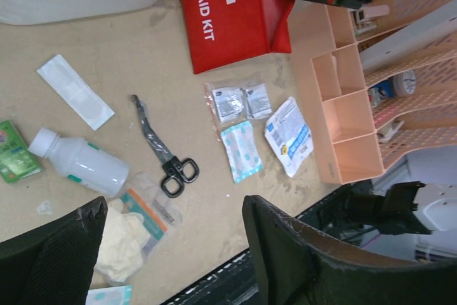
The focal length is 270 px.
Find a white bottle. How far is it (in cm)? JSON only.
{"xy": [82, 163], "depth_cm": 28.0}
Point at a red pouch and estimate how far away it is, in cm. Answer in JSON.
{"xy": [236, 28], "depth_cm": 36.3}
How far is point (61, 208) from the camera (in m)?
0.31
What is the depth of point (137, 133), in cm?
35.6
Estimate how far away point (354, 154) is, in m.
0.53
